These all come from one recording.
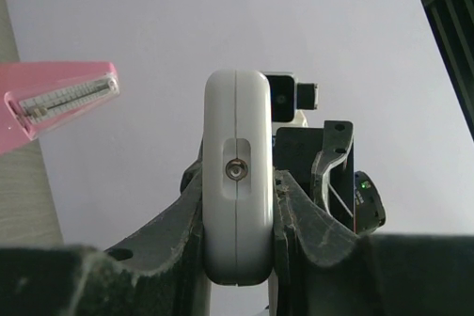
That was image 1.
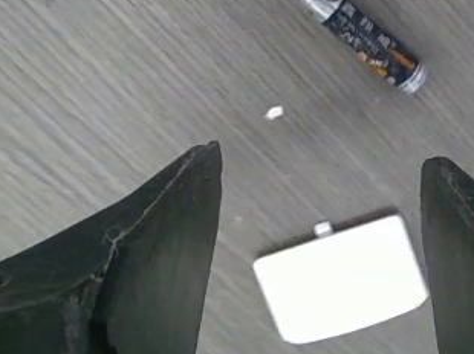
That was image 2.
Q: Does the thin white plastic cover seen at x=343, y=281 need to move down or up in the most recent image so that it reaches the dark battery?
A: up
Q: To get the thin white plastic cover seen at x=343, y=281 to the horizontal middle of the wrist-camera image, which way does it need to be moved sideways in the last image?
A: left
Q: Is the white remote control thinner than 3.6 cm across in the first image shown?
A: yes
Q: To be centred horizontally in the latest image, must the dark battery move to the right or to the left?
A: left
